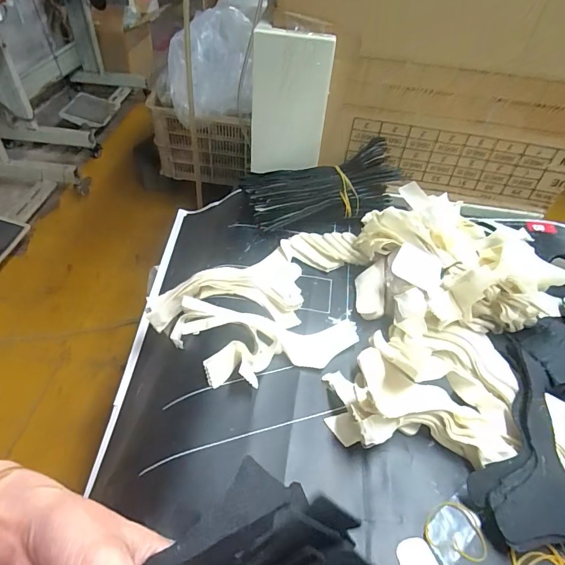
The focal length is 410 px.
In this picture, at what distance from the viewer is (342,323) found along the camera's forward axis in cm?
42.8

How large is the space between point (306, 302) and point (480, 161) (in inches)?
13.35

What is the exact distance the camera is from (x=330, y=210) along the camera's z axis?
0.537 meters

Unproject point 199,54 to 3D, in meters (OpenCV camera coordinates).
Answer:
(-0.263, -0.724, 1.294)

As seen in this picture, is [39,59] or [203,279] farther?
[39,59]

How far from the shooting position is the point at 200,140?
54.94 inches

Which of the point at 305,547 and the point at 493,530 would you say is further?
the point at 493,530

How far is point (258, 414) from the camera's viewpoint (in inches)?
14.19

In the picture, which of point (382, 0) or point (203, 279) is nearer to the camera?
point (203, 279)

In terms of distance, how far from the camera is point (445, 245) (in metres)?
0.464

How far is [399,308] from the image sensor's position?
409 mm

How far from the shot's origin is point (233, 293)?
1.486 feet

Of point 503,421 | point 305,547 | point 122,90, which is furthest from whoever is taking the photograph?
point 122,90

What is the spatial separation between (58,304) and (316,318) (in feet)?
3.995

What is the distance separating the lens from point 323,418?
363mm

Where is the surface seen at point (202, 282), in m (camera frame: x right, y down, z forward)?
(-0.088, 0.000, 0.454)

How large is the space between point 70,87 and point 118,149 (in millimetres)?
613

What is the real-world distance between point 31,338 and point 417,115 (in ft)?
4.133

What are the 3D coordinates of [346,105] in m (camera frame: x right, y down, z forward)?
(0.084, -0.234, 0.538)

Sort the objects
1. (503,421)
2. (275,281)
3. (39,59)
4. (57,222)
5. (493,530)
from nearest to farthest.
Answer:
(493,530), (503,421), (275,281), (57,222), (39,59)

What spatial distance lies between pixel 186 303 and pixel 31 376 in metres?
0.976

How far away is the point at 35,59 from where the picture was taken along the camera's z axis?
182.3 centimetres

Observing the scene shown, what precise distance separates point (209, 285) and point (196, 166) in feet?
3.752
